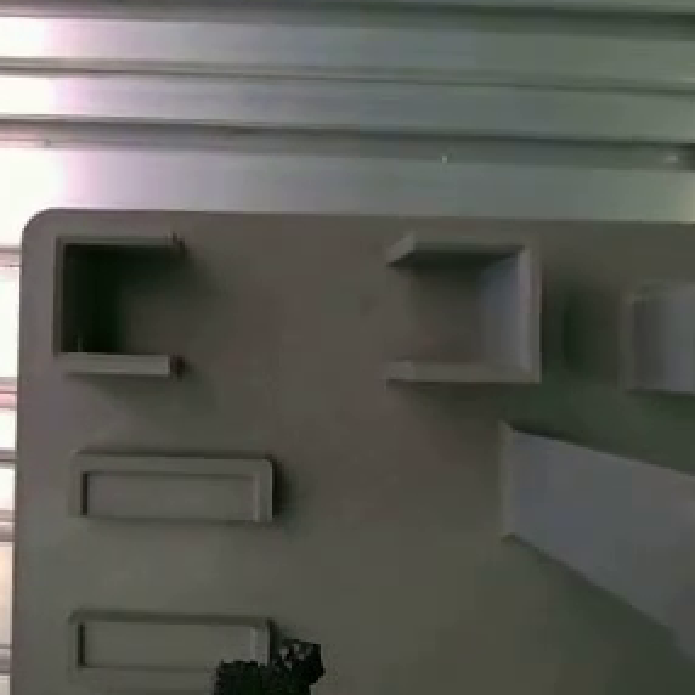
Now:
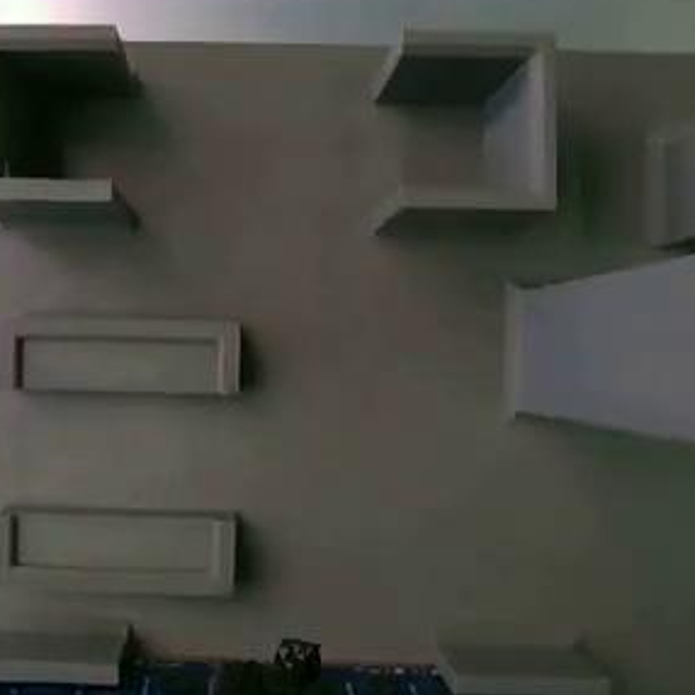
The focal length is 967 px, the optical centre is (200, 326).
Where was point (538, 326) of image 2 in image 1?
[526, 467]
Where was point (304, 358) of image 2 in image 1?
[327, 486]
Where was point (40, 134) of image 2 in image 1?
[101, 293]
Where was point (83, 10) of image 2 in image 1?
[134, 181]
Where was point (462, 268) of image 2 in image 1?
[462, 408]
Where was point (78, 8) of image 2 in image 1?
[128, 177]
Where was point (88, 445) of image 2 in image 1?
[141, 560]
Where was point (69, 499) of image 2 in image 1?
[125, 606]
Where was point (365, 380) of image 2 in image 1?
[379, 504]
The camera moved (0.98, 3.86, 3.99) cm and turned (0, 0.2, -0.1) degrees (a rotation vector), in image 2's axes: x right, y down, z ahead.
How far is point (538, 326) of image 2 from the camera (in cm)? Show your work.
In image 1: (526, 467)
Lens distortion: small
Without the rotation = (526, 467) rotated by (0, -0.2, 0.1) degrees = (522, 467)
Shift in y = 467 - 326 = 141 px
Pixels from centre = 467 - 326 = 141 px
Depth = (focal length * move down - pixels from centre * move ahead) / shift = (967 * 3.86 - 141 * 3.99) / 141 = (3732.62 - 562.59) / 141 = 3170.03 / 141 = 22.5 cm
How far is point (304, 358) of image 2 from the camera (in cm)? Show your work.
In image 1: (327, 486)
Lens distortion: small
Without the rotation = (327, 486) rotated by (0, -0.2, 0.1) degrees = (323, 486)
Shift in y = 486 - 358 = 128 px
Pixels from centre = 486 - 326 = 160 px
Depth = (focal length * move down - pixels from centre * move ahead) / shift = (967 * 3.86 - 160 * 3.99) / 128 = (3732.62 - 638.4) / 128 = 3094.22 / 128 = 24.2 cm
